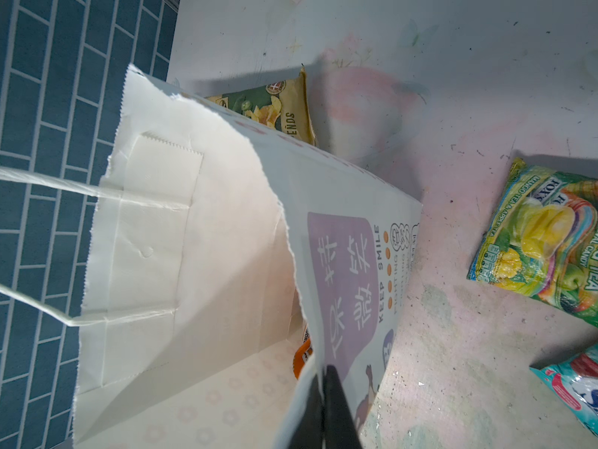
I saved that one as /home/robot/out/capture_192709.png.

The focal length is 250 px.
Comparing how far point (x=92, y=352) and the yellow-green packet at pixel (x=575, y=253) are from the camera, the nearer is point (x=92, y=352).
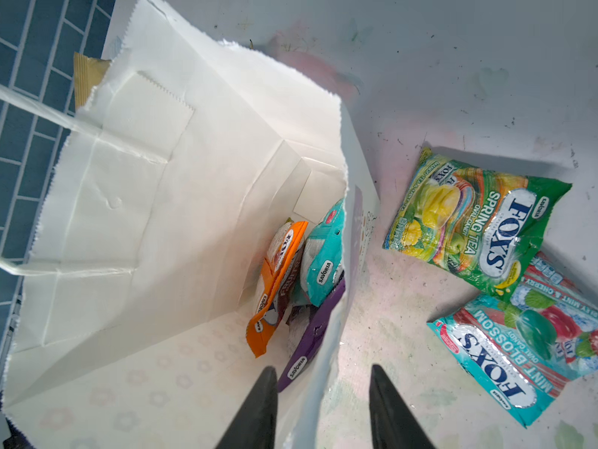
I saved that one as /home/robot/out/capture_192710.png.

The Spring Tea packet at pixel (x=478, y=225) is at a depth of 269 millimetres.
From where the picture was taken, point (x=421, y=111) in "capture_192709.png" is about 322 millimetres away.
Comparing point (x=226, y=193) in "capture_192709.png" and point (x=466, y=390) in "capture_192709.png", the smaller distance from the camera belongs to point (x=226, y=193) in "capture_192709.png".
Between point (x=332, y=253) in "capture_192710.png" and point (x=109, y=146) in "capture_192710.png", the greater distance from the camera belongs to point (x=332, y=253) in "capture_192710.png".
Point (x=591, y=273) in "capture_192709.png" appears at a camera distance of 204 millimetres.
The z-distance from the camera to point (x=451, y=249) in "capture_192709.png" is 294 millimetres.
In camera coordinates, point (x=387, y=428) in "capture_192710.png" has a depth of 64 millimetres.
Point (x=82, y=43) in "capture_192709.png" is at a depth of 529 millimetres.
